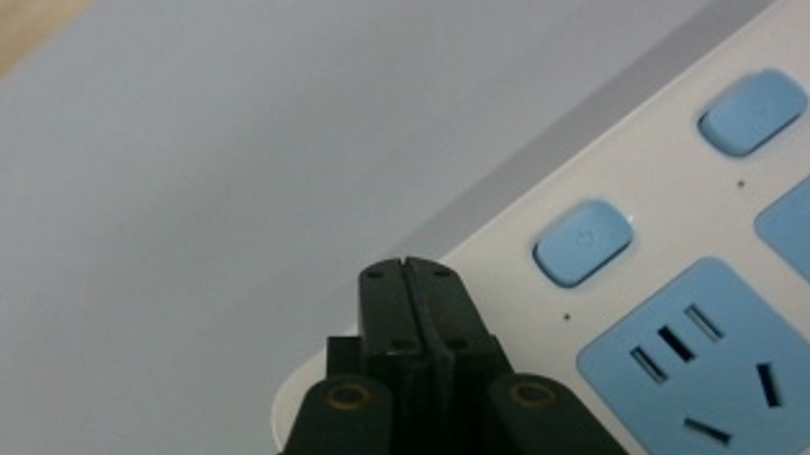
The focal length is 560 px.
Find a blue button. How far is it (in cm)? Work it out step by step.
Position in the image: (762, 104)
Edges: (712, 142), (792, 82)
Span in the image = sqrt((792 - 712)^2 + (142 - 82)^2) = 100 px
True span ≈ 1.9 cm
Depth = focal length * true span / span in the image = 560 * 1.9 / 100 = 10.6 cm
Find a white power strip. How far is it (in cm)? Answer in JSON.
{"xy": [687, 194], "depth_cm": 10.9}
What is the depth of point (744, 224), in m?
0.11
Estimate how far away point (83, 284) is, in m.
0.17
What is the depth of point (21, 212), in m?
0.18
